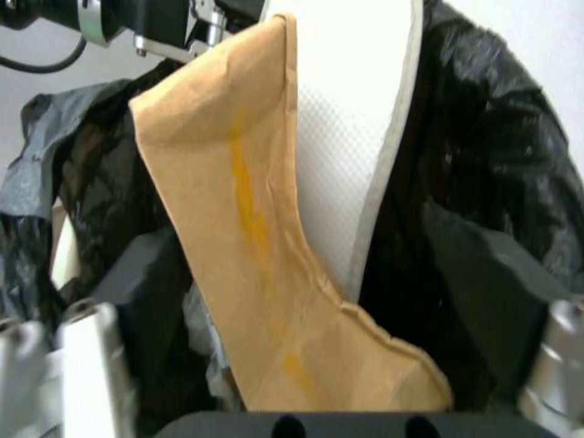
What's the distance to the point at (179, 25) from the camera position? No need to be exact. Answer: Roughly 0.19 m.
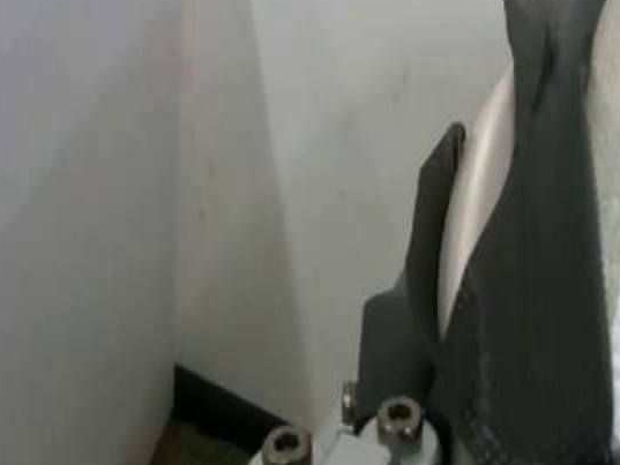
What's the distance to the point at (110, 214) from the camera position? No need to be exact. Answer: Roughly 0.26 m.
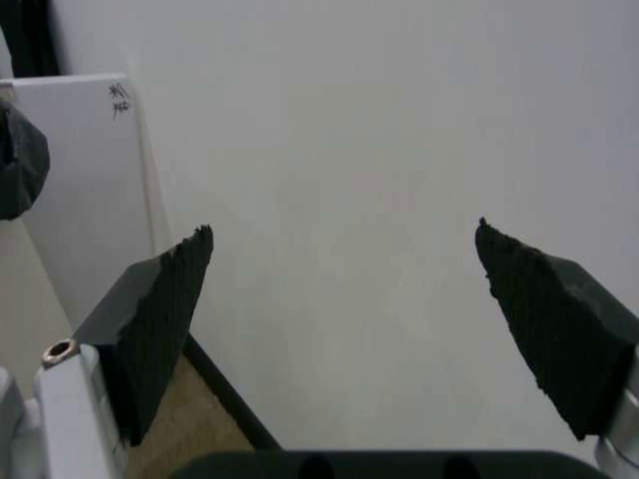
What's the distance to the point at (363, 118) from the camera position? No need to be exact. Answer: Roughly 0.28 m.
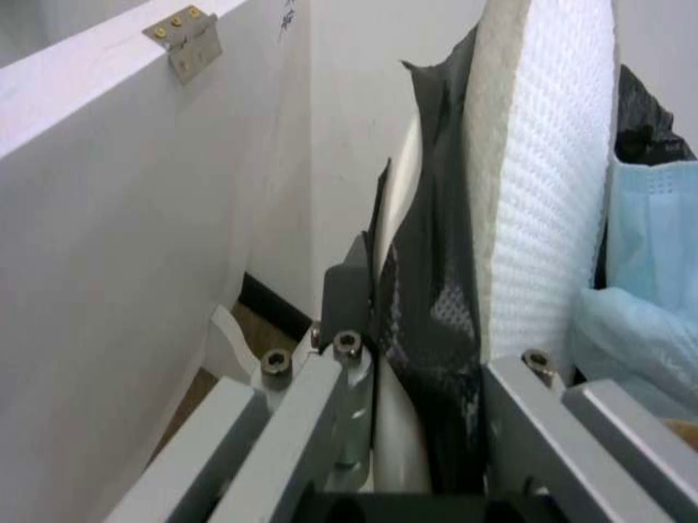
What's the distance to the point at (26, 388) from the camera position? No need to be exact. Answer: Roughly 0.17 m.
